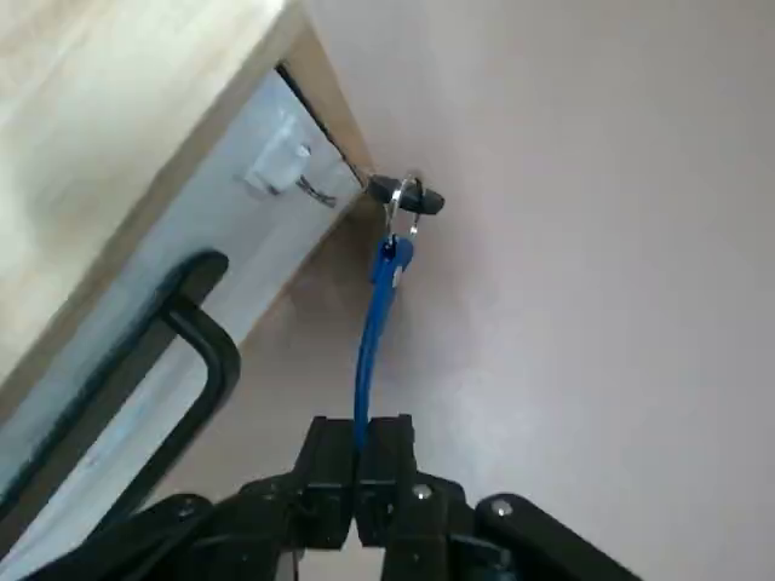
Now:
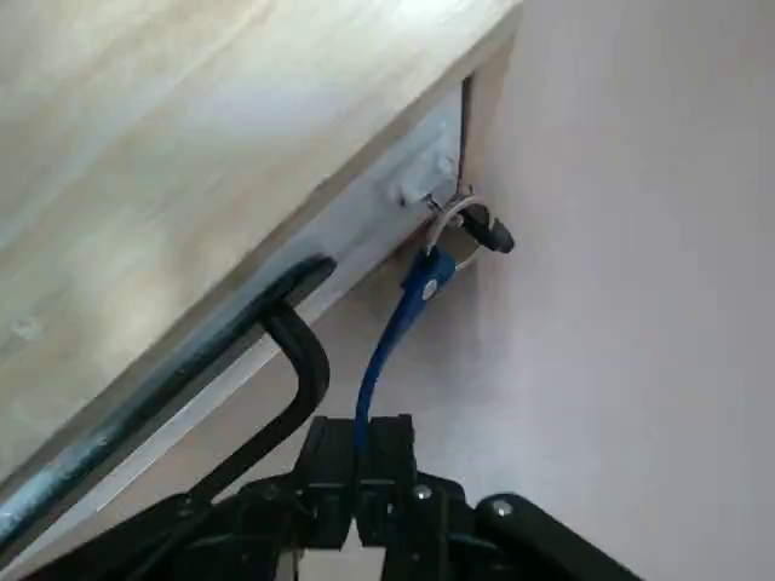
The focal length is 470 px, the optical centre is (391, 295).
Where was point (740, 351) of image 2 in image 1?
[644, 287]
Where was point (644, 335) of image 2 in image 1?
[559, 288]
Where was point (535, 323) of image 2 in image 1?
[459, 294]
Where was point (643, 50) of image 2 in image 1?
[509, 31]
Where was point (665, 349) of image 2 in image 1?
[579, 297]
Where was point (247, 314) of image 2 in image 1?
[147, 310]
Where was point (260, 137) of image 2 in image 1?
[102, 141]
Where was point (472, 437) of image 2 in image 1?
[421, 411]
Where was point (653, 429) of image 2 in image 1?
[582, 372]
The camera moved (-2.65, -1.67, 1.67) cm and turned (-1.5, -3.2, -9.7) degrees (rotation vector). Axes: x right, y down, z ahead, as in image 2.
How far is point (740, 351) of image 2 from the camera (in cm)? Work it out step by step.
In image 1: (644, 287)
Lens distortion: small
With the camera's turn undone = (644, 287) rotated by (1.5, 3.2, 9.7) degrees = (677, 321)
Shift in x = 677 - 740 = -63 px
Pixels from centre = 677 - 391 = 286 px
Depth = (focal length × move right - pixels from centre × move ahead) / shift = (470 × (-2.65) - 286 × 1.67) / (-63) = (-1245.5 - 477.62) / (-63) = -1723.12 / (-63) = 27.4 cm
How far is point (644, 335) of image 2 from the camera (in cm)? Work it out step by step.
In image 1: (559, 288)
Lens distortion: small
With the camera's turn undone = (559, 288) rotated by (1.5, 3.2, 9.7) degrees = (589, 307)
Shift in x = 589 - 644 = -55 px
Pixels from centre = 589 - 391 = 198 px
Depth = (focal length × move right - pixels from centre × move ahead) / shift = (470 × (-2.65) - 198 × 1.67) / (-55) = (-1245.5 - 330.66) / (-55) = -1576.16 / (-55) = 28.7 cm
